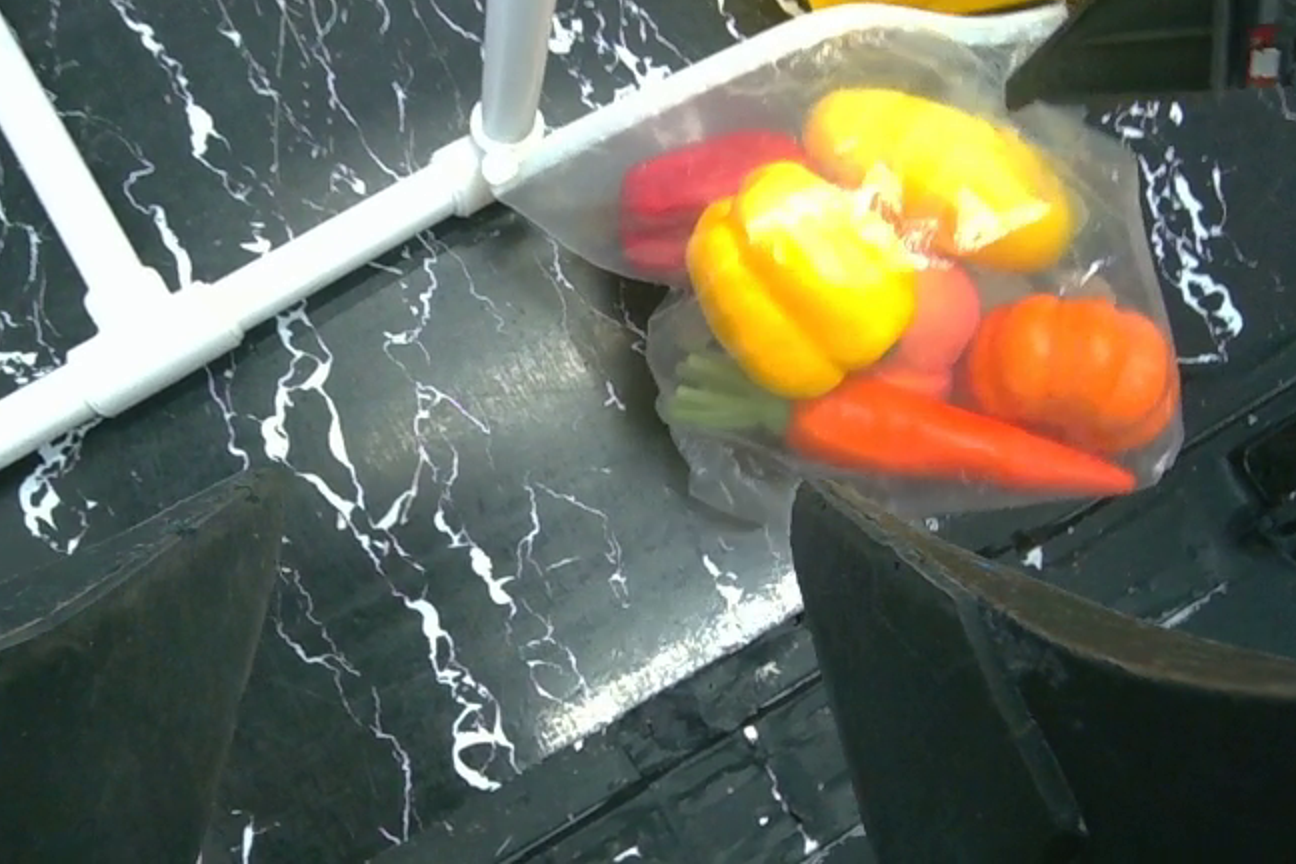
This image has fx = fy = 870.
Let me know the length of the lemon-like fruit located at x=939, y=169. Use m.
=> 0.115 m
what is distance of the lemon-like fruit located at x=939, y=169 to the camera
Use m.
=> 0.351 m
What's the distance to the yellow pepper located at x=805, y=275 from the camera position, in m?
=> 0.314 m
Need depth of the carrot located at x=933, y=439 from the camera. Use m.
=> 0.352 m
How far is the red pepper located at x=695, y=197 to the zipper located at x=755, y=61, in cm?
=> 6.0 cm
